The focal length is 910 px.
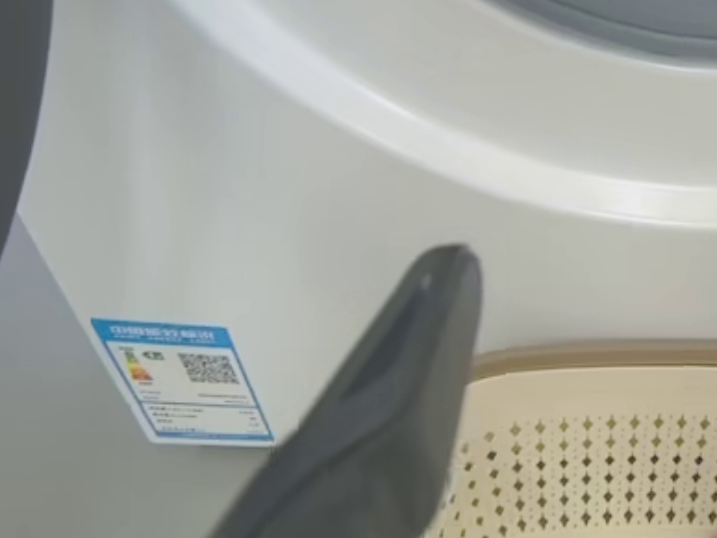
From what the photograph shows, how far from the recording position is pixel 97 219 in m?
0.45

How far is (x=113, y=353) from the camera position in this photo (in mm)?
531

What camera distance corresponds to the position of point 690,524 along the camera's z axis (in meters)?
0.50

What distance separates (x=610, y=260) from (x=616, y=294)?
0.02 meters

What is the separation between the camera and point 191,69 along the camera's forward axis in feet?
1.22

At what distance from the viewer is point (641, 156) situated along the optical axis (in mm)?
372

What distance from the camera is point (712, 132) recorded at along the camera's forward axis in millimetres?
354

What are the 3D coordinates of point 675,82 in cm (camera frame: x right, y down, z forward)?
(12.2, -7.1, 34.2)

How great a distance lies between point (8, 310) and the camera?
2.341 feet

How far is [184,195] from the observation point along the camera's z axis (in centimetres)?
42.8

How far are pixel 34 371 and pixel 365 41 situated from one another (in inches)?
15.49

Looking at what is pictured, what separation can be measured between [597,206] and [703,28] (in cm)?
9.4

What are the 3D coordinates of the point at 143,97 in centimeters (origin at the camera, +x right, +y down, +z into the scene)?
(-7.9, -6.7, 38.8)

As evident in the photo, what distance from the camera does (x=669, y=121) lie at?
35.6 centimetres

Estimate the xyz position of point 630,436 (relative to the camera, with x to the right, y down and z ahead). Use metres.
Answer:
(0.137, 0.090, 0.468)
